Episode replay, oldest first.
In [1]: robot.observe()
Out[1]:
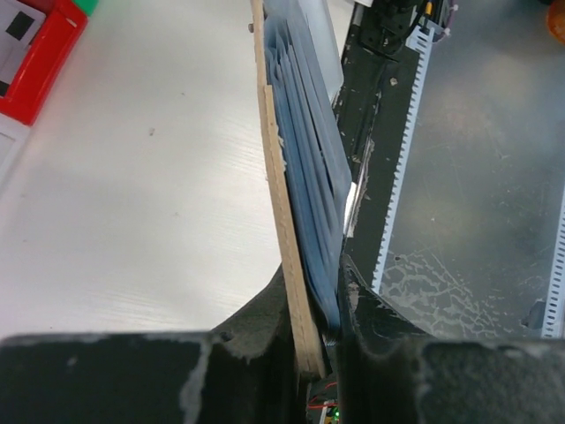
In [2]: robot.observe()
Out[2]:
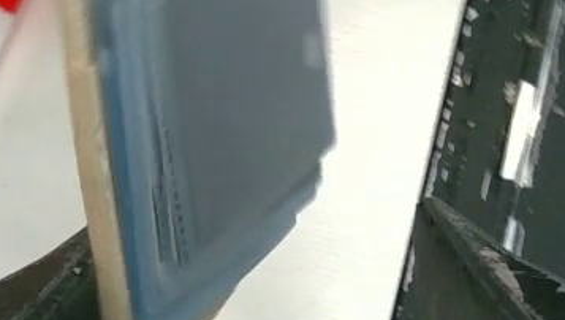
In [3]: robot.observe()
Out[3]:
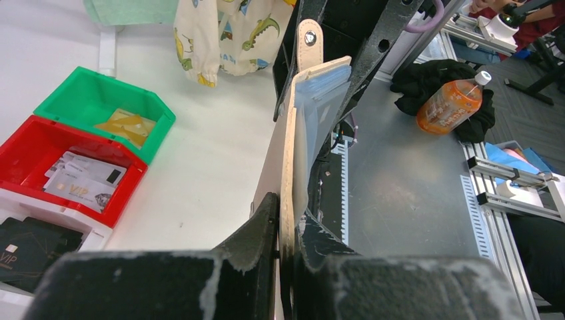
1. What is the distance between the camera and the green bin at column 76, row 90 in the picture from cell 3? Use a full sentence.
The depth of the green bin at column 76, row 90 in the picture from cell 3 is 51.0 centimetres.
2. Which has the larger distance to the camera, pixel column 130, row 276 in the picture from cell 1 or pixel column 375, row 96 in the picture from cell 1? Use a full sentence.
Given pixel column 130, row 276 in the picture from cell 1 and pixel column 375, row 96 in the picture from cell 1, the farther one from the lens is pixel column 375, row 96 in the picture from cell 1.
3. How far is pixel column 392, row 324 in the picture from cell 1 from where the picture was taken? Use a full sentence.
The depth of pixel column 392, row 324 in the picture from cell 1 is 7.8 centimetres.
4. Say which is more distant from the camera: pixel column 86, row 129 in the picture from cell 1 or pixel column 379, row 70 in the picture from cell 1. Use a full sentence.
Depth comparison of pixel column 86, row 129 in the picture from cell 1 and pixel column 379, row 70 in the picture from cell 1: the farther is pixel column 379, row 70 in the picture from cell 1.
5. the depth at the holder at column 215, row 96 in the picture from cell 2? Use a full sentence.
The camera is separated from the holder at column 215, row 96 in the picture from cell 2 by 13.0 centimetres.
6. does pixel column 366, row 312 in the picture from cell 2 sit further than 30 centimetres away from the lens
yes
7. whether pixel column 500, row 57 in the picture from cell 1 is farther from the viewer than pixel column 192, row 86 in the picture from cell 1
yes
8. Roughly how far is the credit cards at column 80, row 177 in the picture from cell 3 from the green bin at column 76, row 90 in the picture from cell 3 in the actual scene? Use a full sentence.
The actual distance between the credit cards at column 80, row 177 in the picture from cell 3 and the green bin at column 76, row 90 in the picture from cell 3 is close to 16.0 centimetres.
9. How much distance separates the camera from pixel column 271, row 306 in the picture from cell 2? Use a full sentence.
The picture puts pixel column 271, row 306 in the picture from cell 2 at a depth of 45.5 centimetres.
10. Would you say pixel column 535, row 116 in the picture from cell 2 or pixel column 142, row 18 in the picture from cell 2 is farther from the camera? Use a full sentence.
Between pixel column 535, row 116 in the picture from cell 2 and pixel column 142, row 18 in the picture from cell 2, the object deeper in the scene is pixel column 535, row 116 in the picture from cell 2.
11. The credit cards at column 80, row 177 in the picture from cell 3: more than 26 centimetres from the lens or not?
yes
